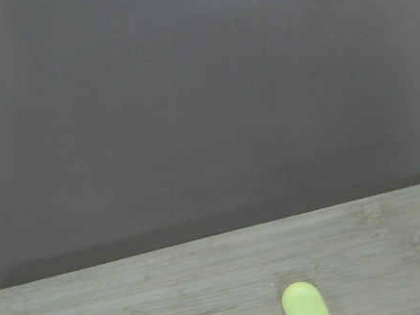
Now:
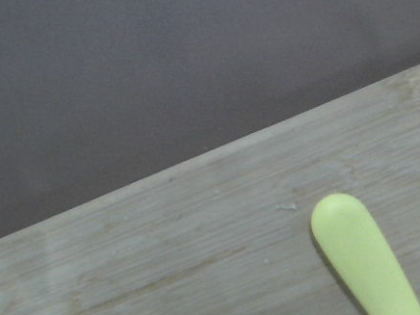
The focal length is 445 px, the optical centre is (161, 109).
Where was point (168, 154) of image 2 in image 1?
[193, 230]
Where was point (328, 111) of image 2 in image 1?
[304, 223]
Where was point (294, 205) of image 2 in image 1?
[273, 284]
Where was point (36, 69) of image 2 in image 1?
[108, 158]
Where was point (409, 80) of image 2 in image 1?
[366, 210]
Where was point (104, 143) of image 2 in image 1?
[150, 215]
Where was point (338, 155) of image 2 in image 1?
[308, 255]
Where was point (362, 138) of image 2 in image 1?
[326, 245]
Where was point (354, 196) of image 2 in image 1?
[314, 284]
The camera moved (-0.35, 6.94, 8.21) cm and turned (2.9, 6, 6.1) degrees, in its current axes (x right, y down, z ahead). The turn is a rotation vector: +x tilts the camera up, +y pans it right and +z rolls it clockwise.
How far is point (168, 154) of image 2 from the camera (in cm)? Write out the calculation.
In image 1: (193, 230)
Lens distortion: small
Without the rotation = (193, 230) rotated by (-2.9, -6, -6.1) degrees = (161, 252)
Parallax in y = 252 - 154 = 98 px
Pixels from centre = 252 - 109 = 143 px
Depth = (focal length · move down - pixels from centre · move ahead) / parallax = (445 · 6.94 - 143 · 8.21) / 98 = (3088.3 - 1174.03) / 98 = 1914.27 / 98 = 19.5 cm
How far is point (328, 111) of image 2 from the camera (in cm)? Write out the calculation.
In image 1: (304, 223)
Lens distortion: small
Without the rotation = (304, 223) rotated by (-2.9, -6, -6.1) degrees = (268, 230)
Parallax in y = 230 - 111 = 119 px
Pixels from centre = 230 - 109 = 121 px
Depth = (focal length · move down - pixels from centre · move ahead) / parallax = (445 · 6.94 - 121 · 8.21) / 119 = (3088.3 - 993.41) / 119 = 2094.89 / 119 = 17.6 cm
